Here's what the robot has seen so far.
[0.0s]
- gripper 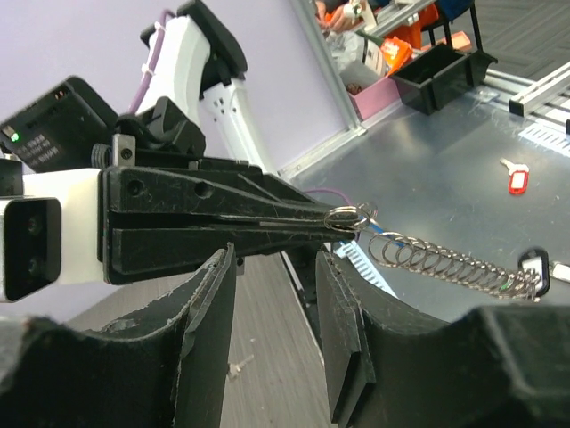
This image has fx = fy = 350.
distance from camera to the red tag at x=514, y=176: 53 centimetres
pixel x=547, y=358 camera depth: 3 centimetres
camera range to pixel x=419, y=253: 18 centimetres
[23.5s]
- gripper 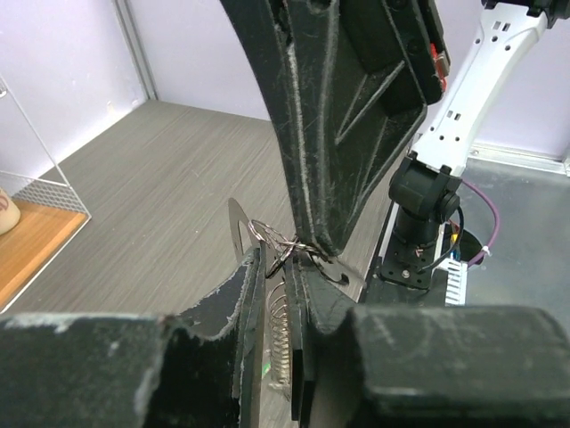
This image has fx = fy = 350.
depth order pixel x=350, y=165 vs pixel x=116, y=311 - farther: pixel x=116, y=311
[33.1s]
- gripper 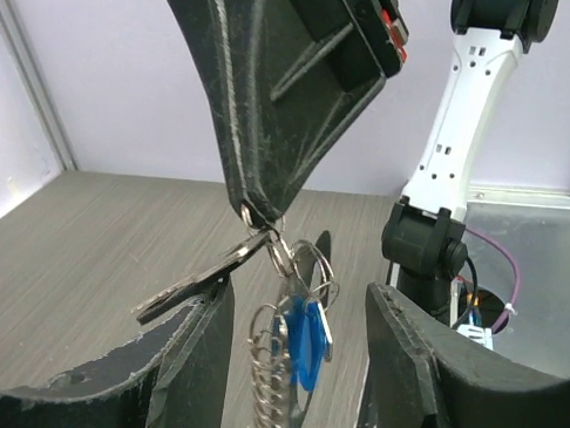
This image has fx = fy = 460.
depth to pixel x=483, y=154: 75 centimetres
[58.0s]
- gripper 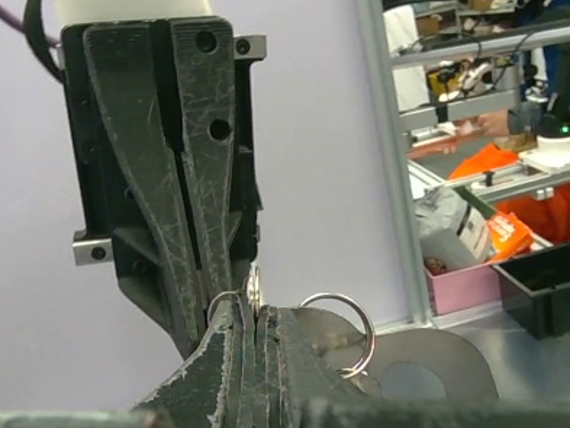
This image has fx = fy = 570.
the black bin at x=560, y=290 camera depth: 75 centimetres
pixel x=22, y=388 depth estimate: 85 centimetres
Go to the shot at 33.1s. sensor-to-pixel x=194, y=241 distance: 74 centimetres
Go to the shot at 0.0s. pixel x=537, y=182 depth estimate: 52 centimetres
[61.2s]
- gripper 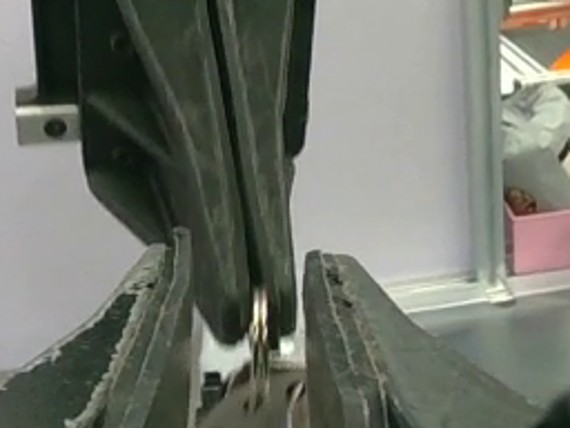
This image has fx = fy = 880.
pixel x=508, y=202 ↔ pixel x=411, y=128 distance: 14 centimetres
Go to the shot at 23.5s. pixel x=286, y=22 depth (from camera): 11 centimetres
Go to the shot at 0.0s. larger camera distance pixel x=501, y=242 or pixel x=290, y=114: pixel x=290, y=114
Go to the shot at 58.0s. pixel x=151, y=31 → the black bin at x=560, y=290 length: 71 centimetres
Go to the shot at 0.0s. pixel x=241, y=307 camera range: 64 centimetres
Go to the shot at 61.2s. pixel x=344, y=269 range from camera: 13 centimetres
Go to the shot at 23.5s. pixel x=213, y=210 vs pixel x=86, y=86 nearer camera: pixel x=213, y=210
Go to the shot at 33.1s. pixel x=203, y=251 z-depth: 72 centimetres
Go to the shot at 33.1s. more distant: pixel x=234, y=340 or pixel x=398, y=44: pixel x=234, y=340
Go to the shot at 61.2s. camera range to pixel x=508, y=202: 92 centimetres
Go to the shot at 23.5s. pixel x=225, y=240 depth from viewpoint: 58 centimetres
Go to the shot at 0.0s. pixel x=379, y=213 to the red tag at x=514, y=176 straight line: 22 centimetres
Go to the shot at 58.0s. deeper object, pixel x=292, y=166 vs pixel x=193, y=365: pixel x=292, y=166
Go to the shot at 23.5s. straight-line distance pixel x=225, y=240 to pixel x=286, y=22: 48 centimetres
